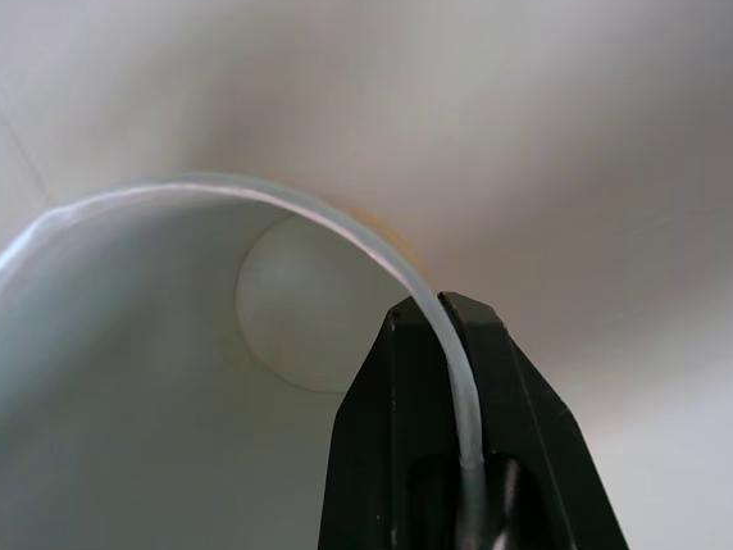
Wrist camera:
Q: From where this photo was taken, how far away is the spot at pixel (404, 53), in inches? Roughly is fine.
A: 6 in
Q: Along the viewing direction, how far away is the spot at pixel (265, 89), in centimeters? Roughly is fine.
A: 17 cm
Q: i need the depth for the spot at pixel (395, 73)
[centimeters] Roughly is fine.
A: 16 cm
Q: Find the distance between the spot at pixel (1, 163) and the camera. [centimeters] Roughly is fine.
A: 23 cm
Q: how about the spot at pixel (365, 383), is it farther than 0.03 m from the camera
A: yes
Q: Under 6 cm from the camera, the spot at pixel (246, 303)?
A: no
